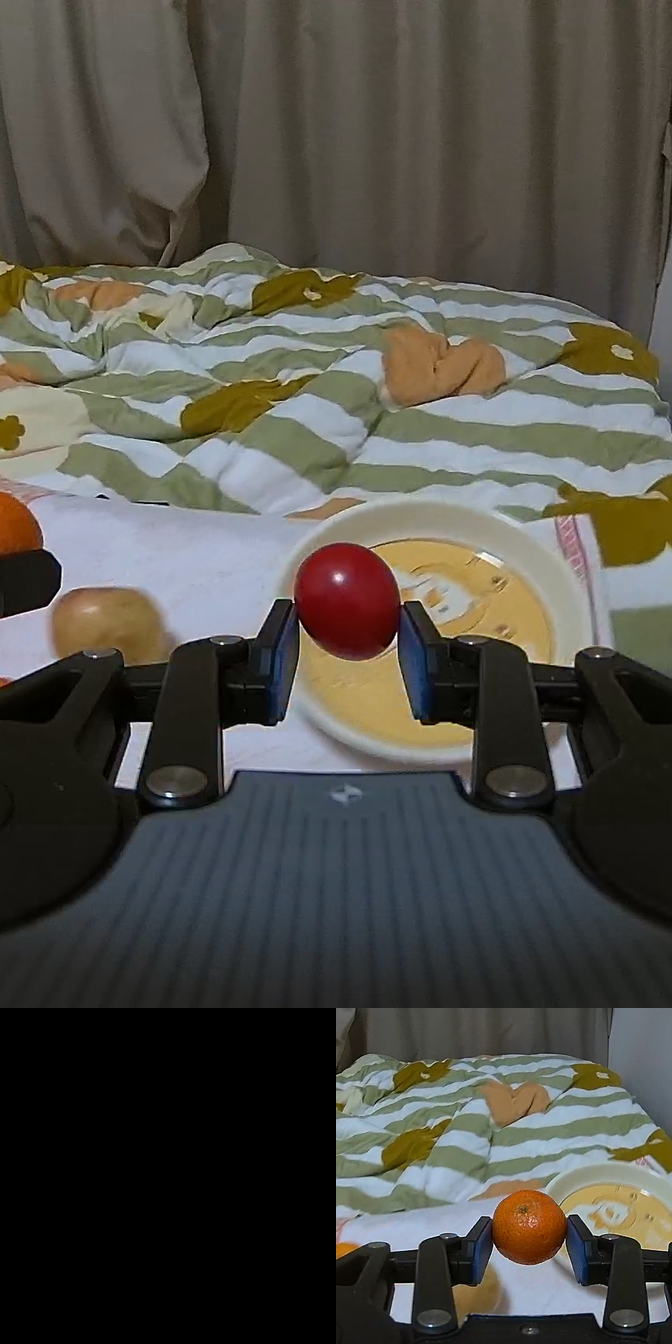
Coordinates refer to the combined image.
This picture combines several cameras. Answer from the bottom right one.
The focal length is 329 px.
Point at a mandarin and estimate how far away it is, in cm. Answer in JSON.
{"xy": [528, 1227], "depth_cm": 13.5}
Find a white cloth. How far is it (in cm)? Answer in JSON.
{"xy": [426, 1224], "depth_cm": 39.5}
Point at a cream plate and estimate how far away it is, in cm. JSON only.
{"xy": [658, 1184], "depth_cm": 42.8}
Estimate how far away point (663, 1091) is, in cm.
109.9
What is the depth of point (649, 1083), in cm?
117.6
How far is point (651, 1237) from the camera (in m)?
0.38
